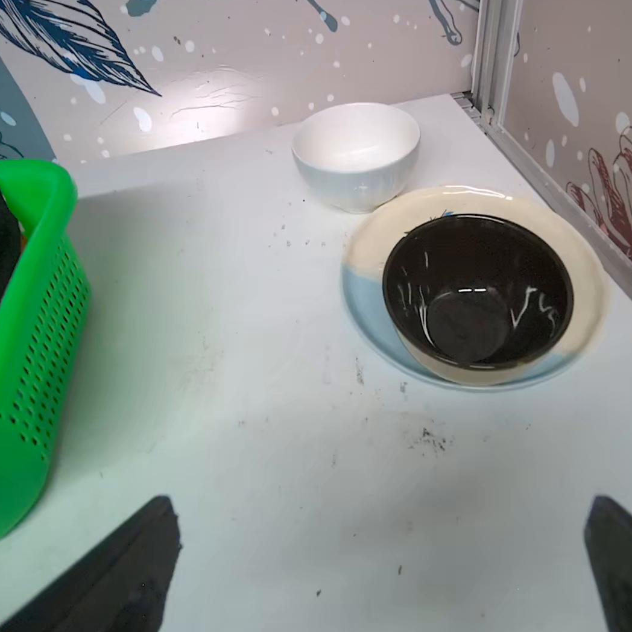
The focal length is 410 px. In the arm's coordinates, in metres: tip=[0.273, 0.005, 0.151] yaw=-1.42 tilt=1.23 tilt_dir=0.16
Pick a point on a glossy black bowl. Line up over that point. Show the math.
Glossy black bowl: at (474, 288)
Where the gripper would land: (388, 616)
Gap right in the image ≈ 0.065 m
Gap up in the image ≈ 0.175 m
Image right, in the arm's axes = (cos(yaw), sin(yaw)) = (cos(-1.42), sin(-1.42)) = (0.150, -0.989)
Image up, in the arm's axes = (-sin(yaw), cos(yaw)) = (0.989, 0.150)
Move = gap right × image right + gap up × image up = 0.065 × (0.150, -0.989) + 0.175 × (0.989, 0.150) = (0.183, -0.038) m
New position = tip + move = (0.273, 0.005) + (0.183, -0.038) = (0.456, -0.033) m
Length of the move = √(0.183² + (-0.038)²) = 0.187 m
Lined up to begin with (within 0.02 m)? 0.187 ≥ 0.02, so no
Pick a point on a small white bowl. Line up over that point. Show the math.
Small white bowl: at (354, 156)
Where the gripper would land: (388, 616)
Gap right in the image ≈ -0.031 m
Gap up in the image ≈ 0.367 m
Image right, in the arm's axes = (cos(yaw), sin(yaw)) = (cos(-1.42), sin(-1.42)) = (0.150, -0.989)
Image up, in the arm's axes = (-sin(yaw), cos(yaw)) = (0.989, 0.150)
Move = gap right × image right + gap up × image up = -0.031 × (0.150, -0.989) + 0.367 × (0.989, 0.150) = (0.358, 0.086) m
New position = tip + move = (0.273, 0.005) + (0.358, 0.086) = (0.631, 0.091) m
Length of the move = √(0.358² + 0.086²) = 0.368 m
Lined up to begin with (within 0.02 m)? 0.368 ≥ 0.02, so no
